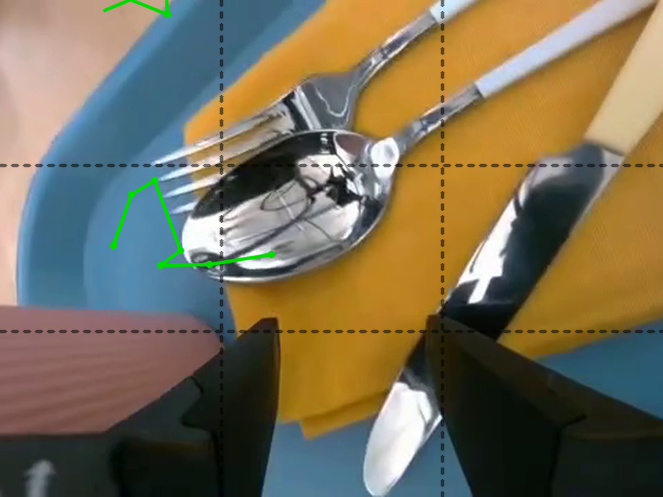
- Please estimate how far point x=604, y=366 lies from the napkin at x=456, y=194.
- About 2.1 inches.
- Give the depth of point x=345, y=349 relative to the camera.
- I'd estimate 4.8 inches.
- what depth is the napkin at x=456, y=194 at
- 4.4 inches, roughly.
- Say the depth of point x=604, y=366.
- Looks like 4.2 inches.
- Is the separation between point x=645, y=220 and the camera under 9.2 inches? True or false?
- True
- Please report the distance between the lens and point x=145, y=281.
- It's 7.0 inches away.
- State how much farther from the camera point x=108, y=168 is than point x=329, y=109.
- Depth difference is 2.4 inches.
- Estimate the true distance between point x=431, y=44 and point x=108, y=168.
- Close to 5.5 inches.
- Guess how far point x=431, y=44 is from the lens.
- I'd say 4.6 inches.
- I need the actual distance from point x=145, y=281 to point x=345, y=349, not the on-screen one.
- Roughly 3.9 inches.
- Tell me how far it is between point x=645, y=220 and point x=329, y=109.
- I get 3.1 inches.
